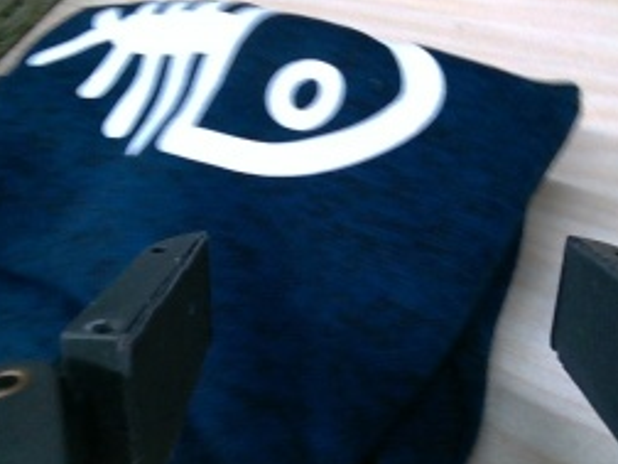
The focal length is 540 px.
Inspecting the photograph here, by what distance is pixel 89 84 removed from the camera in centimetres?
18.7

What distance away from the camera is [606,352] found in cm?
8.2

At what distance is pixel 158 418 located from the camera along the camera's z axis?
0.072 meters

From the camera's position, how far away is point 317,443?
108 mm

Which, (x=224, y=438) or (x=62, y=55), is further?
(x=62, y=55)

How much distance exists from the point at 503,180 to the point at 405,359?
0.152ft

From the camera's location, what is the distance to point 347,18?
23.4 cm

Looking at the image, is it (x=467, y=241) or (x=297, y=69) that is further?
(x=297, y=69)

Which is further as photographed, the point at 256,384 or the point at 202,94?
the point at 202,94

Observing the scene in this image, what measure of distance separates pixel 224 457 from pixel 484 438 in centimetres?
6.8

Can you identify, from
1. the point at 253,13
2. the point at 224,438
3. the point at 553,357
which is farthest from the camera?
the point at 253,13

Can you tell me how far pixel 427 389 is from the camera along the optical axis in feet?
0.377

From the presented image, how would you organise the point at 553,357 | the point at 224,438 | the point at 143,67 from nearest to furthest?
the point at 224,438 < the point at 553,357 < the point at 143,67

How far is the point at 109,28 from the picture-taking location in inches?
7.74

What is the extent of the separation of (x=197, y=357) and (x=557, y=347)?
0.213 ft

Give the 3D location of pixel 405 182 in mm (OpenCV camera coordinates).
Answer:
(23, -12, 126)

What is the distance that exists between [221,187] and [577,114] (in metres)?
0.090

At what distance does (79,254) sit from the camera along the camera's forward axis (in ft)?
0.486

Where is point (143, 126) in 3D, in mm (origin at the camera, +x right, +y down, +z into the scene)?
(-51, -33, 168)

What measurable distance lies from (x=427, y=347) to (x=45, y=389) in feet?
0.247

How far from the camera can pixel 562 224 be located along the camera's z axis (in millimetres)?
154

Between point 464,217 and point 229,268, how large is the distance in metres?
0.055

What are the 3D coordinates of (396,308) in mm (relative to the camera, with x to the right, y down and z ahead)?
(19, 17, 116)
